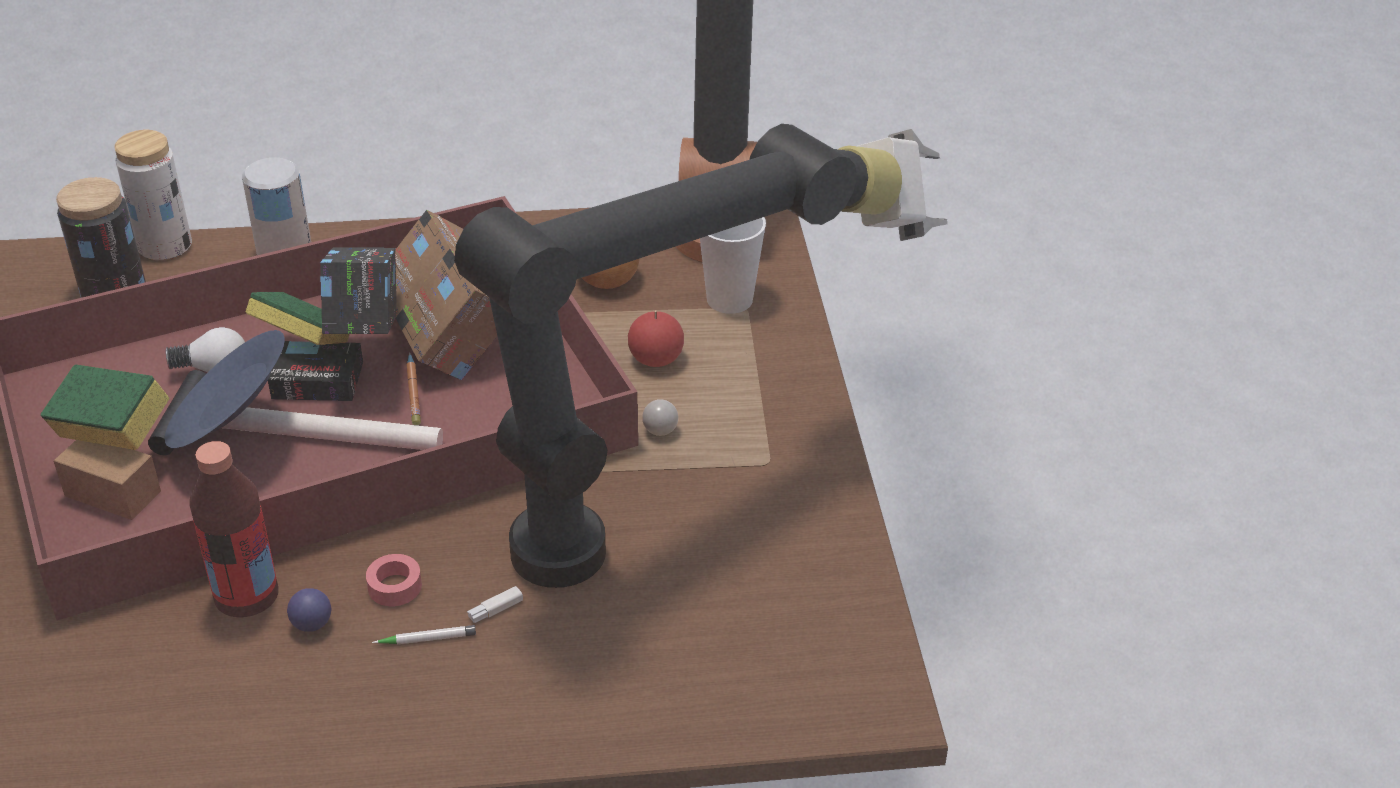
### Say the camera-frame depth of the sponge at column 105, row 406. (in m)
1.68

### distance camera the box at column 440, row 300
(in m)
1.84

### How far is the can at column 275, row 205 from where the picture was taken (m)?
1.97

